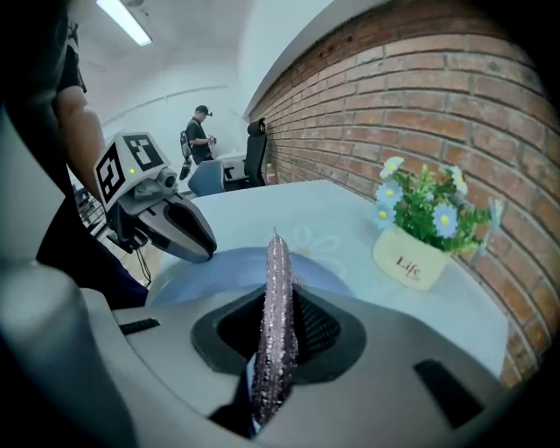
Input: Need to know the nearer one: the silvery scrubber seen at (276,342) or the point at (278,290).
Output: the silvery scrubber seen at (276,342)
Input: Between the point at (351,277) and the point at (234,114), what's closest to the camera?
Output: the point at (351,277)
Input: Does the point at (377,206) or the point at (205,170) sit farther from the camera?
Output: the point at (205,170)
